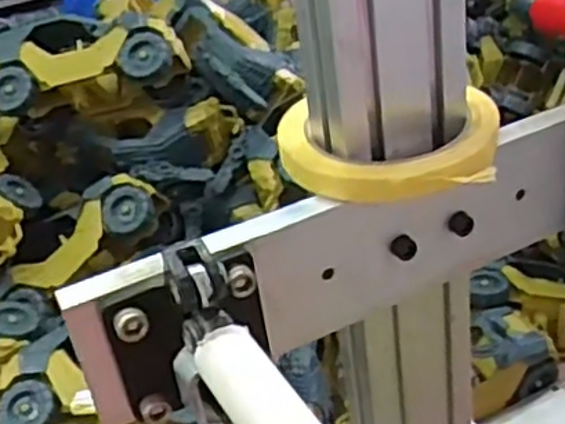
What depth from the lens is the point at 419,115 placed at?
333 mm

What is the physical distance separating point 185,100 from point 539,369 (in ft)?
1.165

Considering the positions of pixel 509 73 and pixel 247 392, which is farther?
pixel 509 73

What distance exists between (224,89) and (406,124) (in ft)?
1.195

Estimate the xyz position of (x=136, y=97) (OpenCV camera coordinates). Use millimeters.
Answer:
(-120, -95, 682)

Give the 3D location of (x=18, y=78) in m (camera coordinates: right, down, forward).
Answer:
(-0.206, -0.105, 0.654)

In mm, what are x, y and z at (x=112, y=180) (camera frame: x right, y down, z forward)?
(-134, -25, 655)

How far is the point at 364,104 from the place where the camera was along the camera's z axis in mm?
317

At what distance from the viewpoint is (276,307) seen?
32.1cm

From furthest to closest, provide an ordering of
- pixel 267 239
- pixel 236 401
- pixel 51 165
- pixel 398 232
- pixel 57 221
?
pixel 51 165 → pixel 57 221 → pixel 398 232 → pixel 267 239 → pixel 236 401

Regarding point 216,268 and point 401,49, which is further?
point 401,49

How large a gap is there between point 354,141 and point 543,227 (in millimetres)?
119

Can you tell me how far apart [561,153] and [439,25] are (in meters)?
0.090

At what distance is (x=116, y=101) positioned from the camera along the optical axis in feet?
2.255

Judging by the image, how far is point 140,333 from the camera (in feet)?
0.928

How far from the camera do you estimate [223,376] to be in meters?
0.247

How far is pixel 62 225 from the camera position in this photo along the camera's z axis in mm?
658

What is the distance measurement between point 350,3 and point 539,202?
14.3 centimetres

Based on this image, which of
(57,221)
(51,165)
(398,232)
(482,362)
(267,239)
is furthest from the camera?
(51,165)

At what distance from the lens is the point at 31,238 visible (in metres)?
0.660

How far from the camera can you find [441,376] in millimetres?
417

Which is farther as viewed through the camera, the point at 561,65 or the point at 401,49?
the point at 561,65

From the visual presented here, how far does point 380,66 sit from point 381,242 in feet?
0.239
